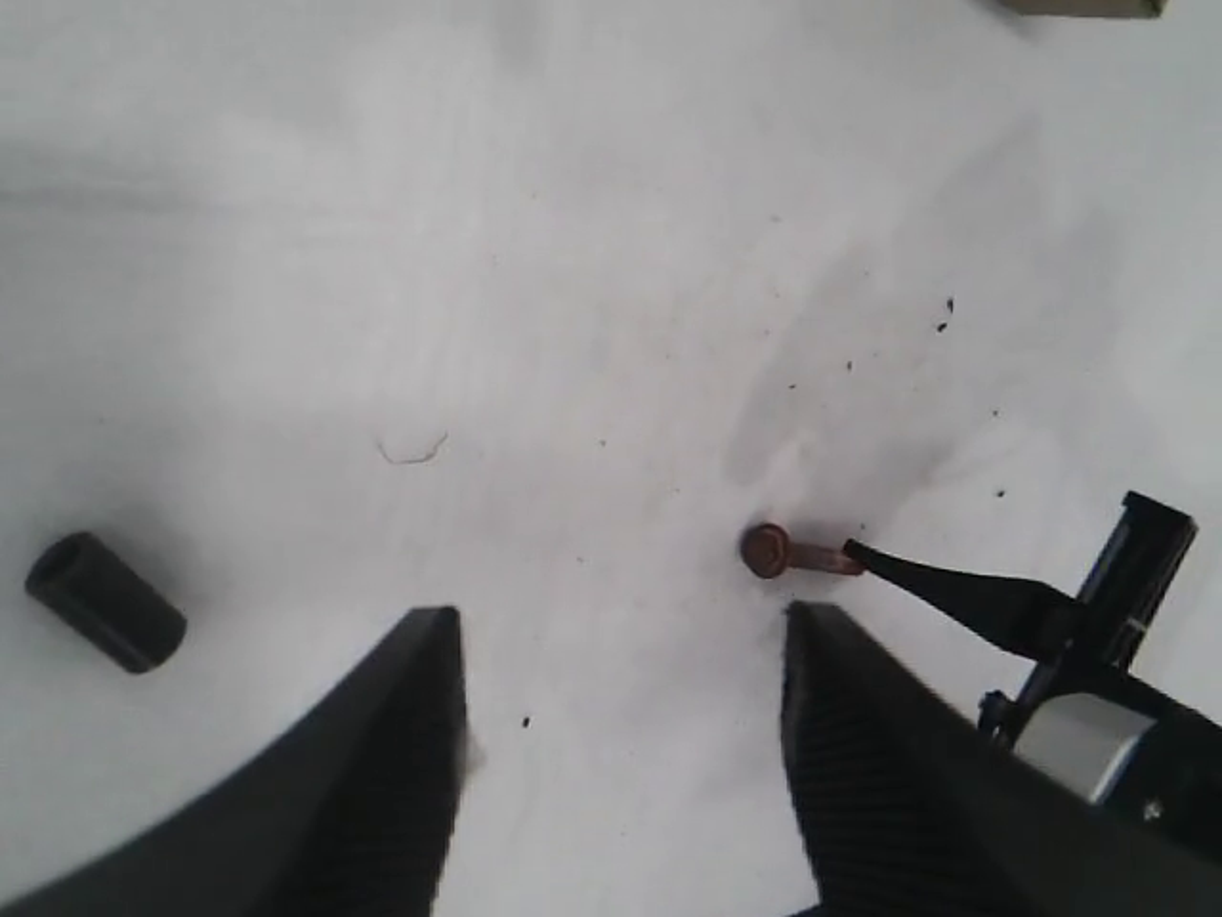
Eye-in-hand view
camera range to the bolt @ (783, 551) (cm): 36.2
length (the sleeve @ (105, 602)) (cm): 3.9
